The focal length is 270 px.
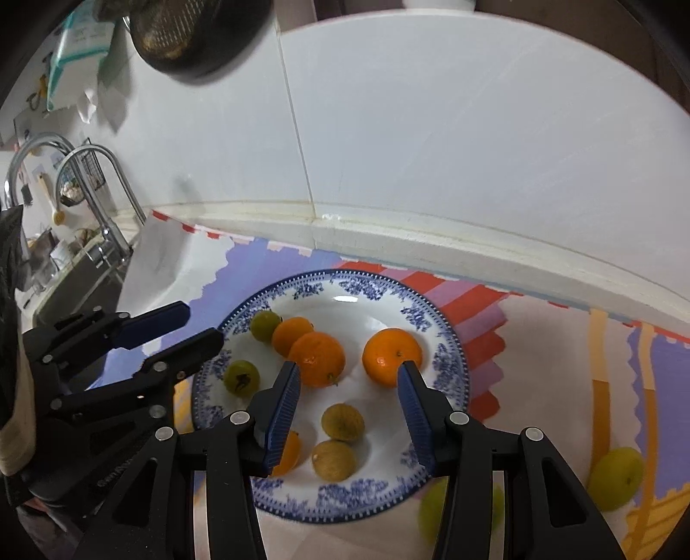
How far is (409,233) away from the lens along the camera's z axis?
0.243 metres

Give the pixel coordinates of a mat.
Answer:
(399,527)

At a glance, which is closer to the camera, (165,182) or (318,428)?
(318,428)

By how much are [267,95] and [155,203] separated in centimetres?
37.7

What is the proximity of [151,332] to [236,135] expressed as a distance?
227 millimetres

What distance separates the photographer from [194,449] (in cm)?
6.1

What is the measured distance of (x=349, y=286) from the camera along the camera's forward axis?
250 mm

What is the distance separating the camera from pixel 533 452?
0.054 metres

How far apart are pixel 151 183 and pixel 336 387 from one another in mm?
489

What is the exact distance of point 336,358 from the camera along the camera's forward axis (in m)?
0.178

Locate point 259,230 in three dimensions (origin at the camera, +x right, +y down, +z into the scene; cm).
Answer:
(-11.3, -8.2, 31.3)

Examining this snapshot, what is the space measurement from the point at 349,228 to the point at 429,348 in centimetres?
14.0

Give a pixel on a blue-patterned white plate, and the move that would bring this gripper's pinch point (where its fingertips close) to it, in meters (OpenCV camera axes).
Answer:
(448, 344), offset (0.075, 0.001, 0.063)

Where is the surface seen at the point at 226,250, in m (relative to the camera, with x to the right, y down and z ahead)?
(-0.164, -0.062, 0.324)

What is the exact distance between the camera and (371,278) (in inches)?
9.84

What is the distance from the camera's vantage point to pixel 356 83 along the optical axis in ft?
0.523

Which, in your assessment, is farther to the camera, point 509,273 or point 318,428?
point 509,273

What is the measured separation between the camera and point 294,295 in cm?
25.2
